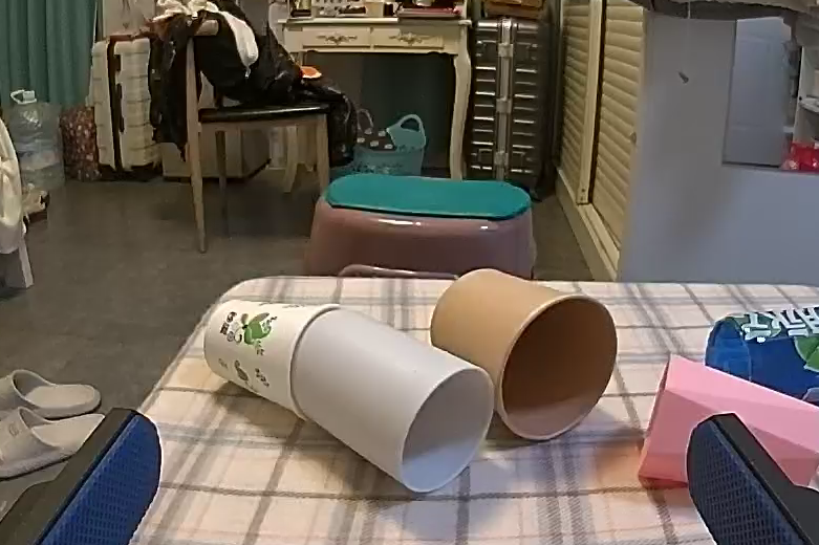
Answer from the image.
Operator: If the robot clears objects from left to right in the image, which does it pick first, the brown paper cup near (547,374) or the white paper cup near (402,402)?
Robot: the white paper cup
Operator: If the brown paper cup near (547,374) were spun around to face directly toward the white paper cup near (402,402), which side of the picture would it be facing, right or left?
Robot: left
